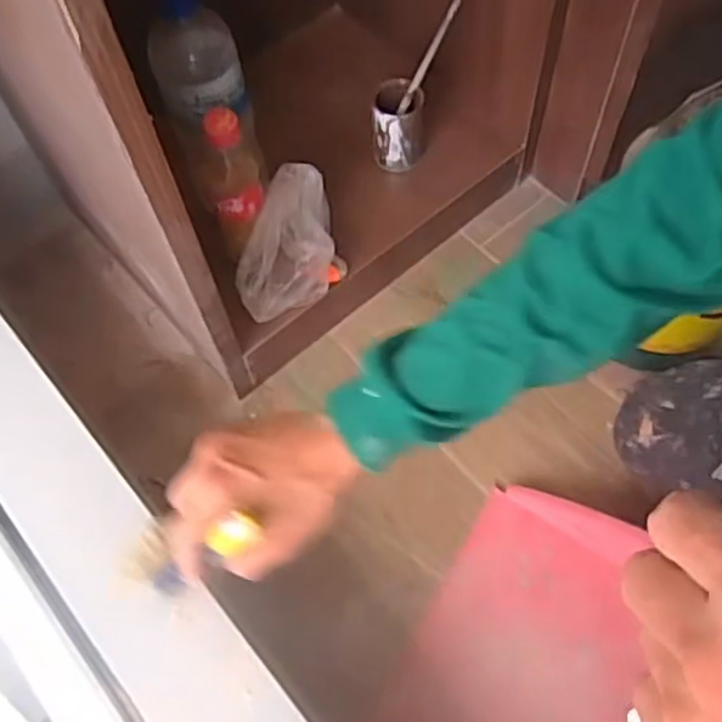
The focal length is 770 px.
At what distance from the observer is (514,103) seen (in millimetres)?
792

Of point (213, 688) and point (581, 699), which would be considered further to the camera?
point (581, 699)

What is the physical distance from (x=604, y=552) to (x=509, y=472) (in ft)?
0.47

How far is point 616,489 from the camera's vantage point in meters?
0.77

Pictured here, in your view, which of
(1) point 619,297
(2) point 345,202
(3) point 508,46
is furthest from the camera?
(2) point 345,202

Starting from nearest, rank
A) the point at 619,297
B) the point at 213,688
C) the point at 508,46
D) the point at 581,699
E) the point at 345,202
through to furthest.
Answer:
the point at 619,297, the point at 213,688, the point at 581,699, the point at 508,46, the point at 345,202

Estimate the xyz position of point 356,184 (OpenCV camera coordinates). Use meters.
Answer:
(-0.005, -0.194, 0.843)

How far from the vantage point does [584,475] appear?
77.9 cm

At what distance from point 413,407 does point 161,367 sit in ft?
1.61

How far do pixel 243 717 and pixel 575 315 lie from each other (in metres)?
0.36

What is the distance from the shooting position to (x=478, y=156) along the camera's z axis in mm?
833

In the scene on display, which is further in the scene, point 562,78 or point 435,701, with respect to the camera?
point 562,78

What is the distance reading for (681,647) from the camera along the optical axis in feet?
0.63

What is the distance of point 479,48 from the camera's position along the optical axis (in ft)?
2.51

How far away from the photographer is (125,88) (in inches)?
17.78

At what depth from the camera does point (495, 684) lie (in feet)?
2.13

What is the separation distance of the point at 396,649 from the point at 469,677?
0.07 metres

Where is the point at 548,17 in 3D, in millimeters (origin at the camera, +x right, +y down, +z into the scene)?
(176, -322, 720)

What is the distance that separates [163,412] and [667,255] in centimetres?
57.6

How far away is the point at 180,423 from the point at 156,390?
0.05 m

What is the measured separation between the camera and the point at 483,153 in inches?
32.70

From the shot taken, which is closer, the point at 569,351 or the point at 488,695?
the point at 569,351

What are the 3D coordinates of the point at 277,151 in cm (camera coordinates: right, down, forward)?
(-8.9, -22.5, 82.2)
